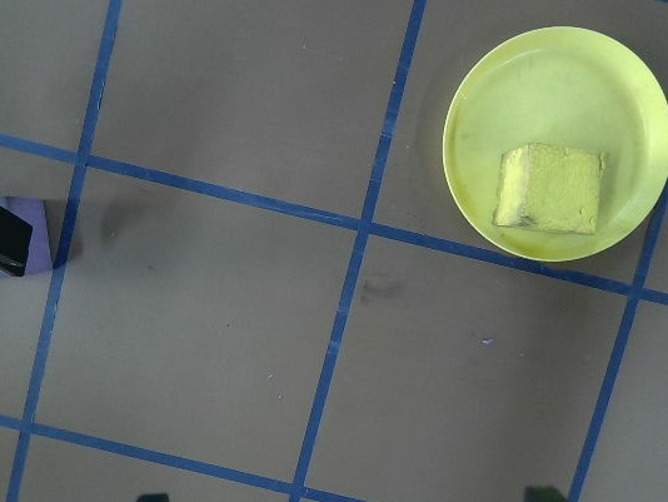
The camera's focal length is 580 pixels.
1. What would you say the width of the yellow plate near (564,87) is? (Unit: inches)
roughly 7.2 in
